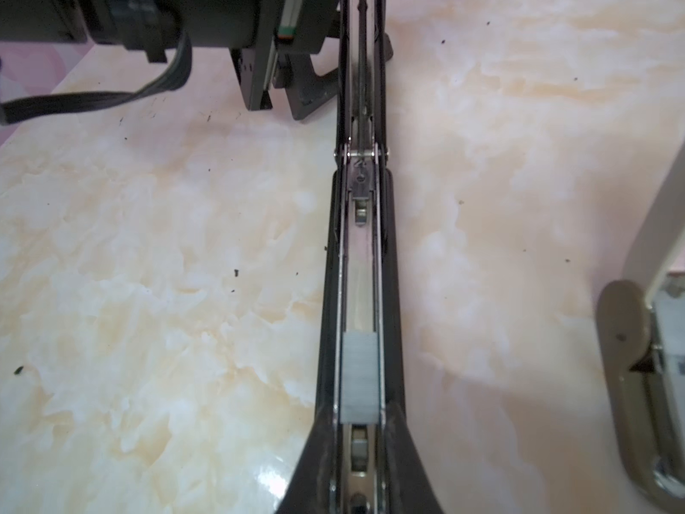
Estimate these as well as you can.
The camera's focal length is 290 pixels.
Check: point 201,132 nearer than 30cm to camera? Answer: yes
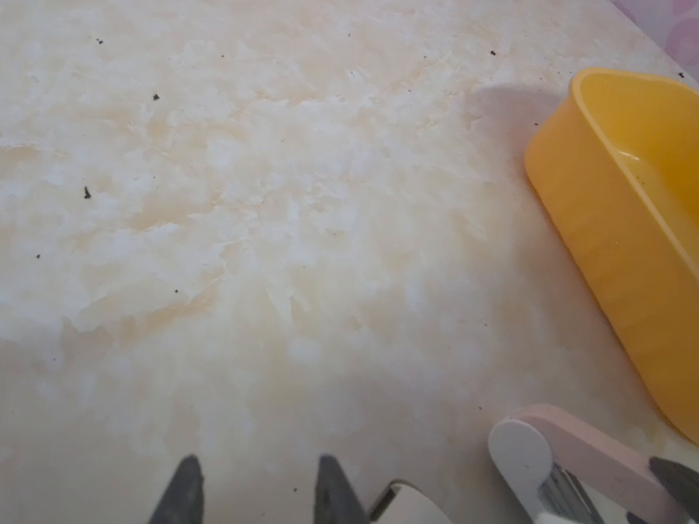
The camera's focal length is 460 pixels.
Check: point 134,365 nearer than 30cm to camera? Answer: yes
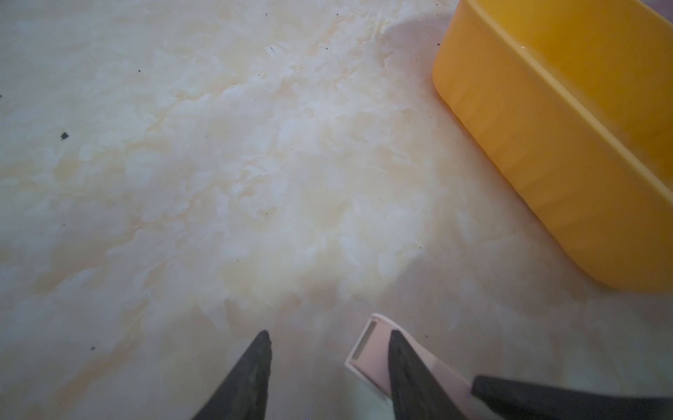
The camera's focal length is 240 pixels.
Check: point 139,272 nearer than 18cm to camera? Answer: yes
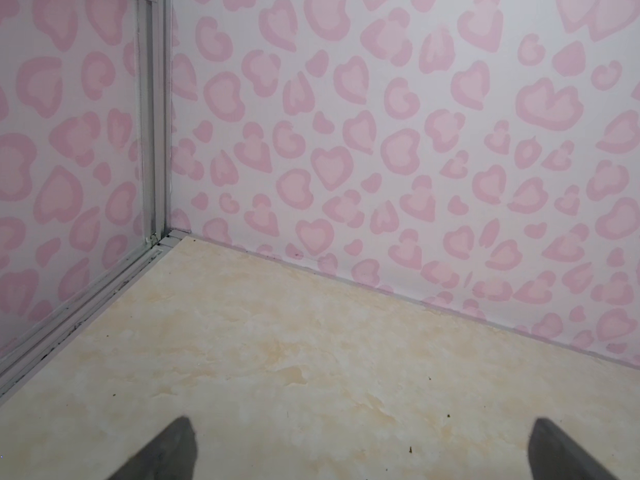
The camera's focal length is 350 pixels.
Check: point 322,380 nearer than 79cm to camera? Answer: yes
